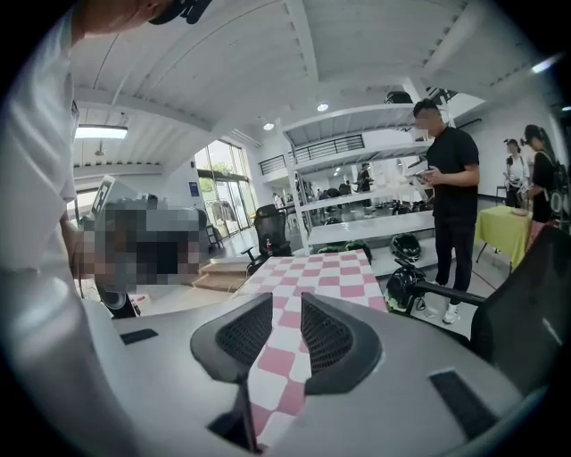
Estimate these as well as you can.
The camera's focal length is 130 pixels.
**Question:** How far does the spot at pixel (198, 139) sit from the spot at pixel (402, 222), in m?
**Answer:** 3.36 metres

**Question:** between the spot at pixel (402, 222) and the spot at pixel (259, 274) which is further from camera
**Answer:** The spot at pixel (402, 222)

**Question:** How much further away from here is the spot at pixel (190, 198) than the spot at pixel (198, 139), in m?
**Answer:** 1.15 metres

**Question:** Say which is more distant from the camera: the spot at pixel (211, 164) or the spot at pixel (399, 231).
**Answer:** The spot at pixel (211, 164)

**Question:** Give me the depth of the spot at pixel (223, 295). Measure in m.
**Answer:** 1.80 metres

